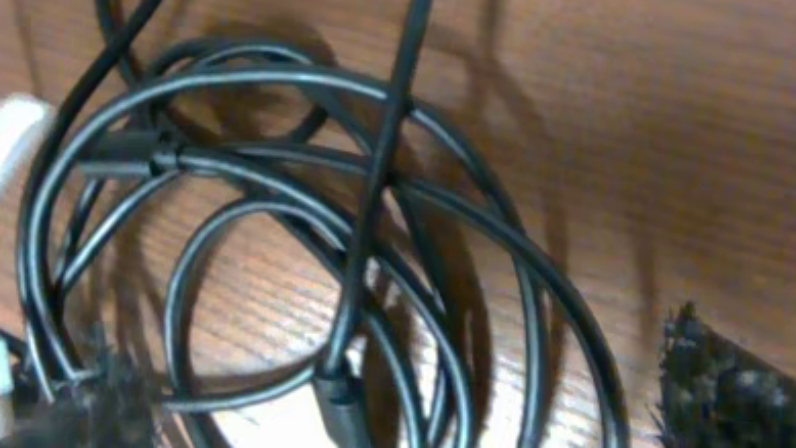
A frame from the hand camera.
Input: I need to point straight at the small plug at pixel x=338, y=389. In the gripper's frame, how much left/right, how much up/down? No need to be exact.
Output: Shift 1 cm to the left and 4 cm down.
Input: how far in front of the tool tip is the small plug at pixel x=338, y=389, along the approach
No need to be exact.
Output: Roughly 4 cm.
